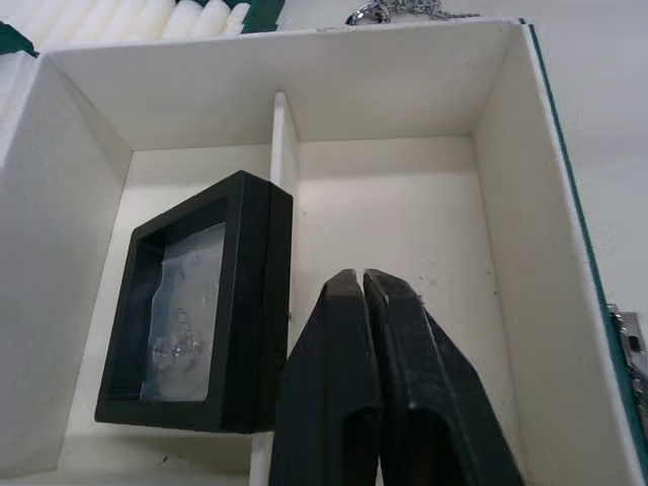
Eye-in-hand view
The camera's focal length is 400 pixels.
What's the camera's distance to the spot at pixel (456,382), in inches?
Its depth is about 2.4 inches.
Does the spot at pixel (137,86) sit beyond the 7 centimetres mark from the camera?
Yes.
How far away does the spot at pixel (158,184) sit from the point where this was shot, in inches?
6.9 inches, roughly.
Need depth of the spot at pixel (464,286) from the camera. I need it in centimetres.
14.7 centimetres or so.
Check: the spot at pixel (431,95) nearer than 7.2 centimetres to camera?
No.
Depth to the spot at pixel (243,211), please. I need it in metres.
It's roughly 0.111 metres from the lens.
